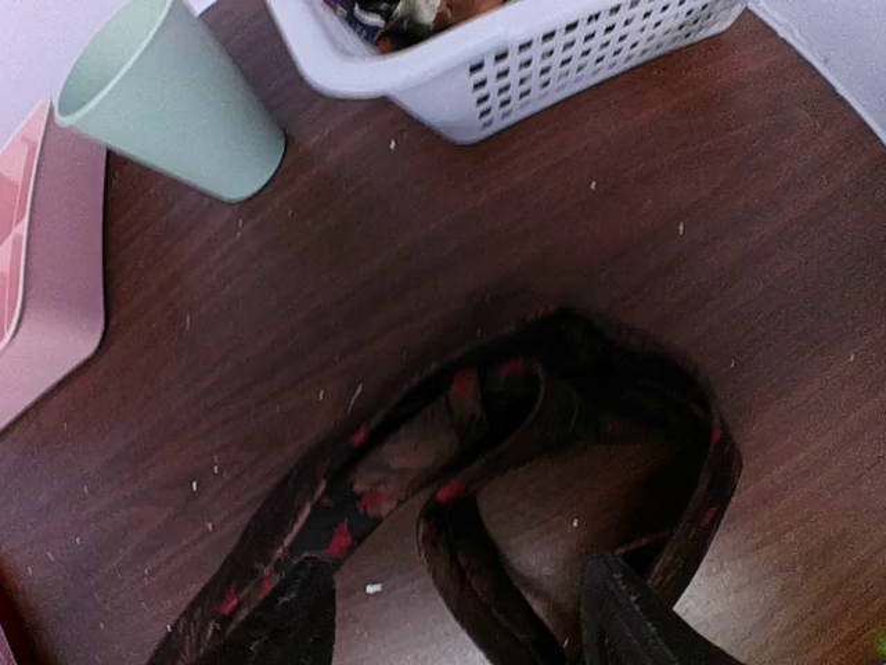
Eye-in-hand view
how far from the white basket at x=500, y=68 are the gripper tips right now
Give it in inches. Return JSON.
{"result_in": 6.7}
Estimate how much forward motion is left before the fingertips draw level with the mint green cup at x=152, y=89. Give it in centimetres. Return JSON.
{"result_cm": 12.8}
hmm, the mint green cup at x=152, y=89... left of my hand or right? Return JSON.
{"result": "left"}
